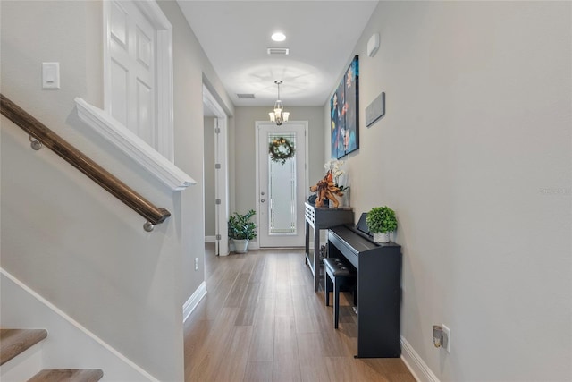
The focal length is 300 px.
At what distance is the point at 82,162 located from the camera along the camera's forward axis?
4.14 ft

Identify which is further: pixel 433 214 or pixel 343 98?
pixel 343 98

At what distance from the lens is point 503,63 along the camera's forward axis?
1.06 m

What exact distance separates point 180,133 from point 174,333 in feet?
5.57

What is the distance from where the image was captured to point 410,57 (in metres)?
1.84

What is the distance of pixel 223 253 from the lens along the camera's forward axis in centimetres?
503

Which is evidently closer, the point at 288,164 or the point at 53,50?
the point at 53,50

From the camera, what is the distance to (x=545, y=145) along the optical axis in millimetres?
904

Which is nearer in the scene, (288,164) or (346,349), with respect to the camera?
(346,349)

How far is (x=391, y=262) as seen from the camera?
196cm

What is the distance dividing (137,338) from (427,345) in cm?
150

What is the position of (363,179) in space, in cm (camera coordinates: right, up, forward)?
(77, 12, 296)

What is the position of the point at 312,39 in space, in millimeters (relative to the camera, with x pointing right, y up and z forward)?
(273, 1566, 3072)

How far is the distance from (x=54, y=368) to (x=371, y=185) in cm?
242

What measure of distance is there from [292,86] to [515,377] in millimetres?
4145

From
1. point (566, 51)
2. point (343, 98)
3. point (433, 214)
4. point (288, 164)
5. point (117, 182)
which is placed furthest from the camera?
point (288, 164)

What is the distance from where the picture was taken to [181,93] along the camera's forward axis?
2.60m

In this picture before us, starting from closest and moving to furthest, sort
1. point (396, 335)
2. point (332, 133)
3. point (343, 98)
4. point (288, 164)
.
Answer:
point (396, 335) < point (343, 98) < point (332, 133) < point (288, 164)

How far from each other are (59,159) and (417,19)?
202cm

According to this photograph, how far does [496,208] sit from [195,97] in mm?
2740

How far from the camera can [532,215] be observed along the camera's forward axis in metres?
0.95

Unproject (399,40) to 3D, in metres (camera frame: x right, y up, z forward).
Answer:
(0.77, 1.03, 2.02)

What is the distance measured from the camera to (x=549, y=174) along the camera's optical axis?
35.2 inches
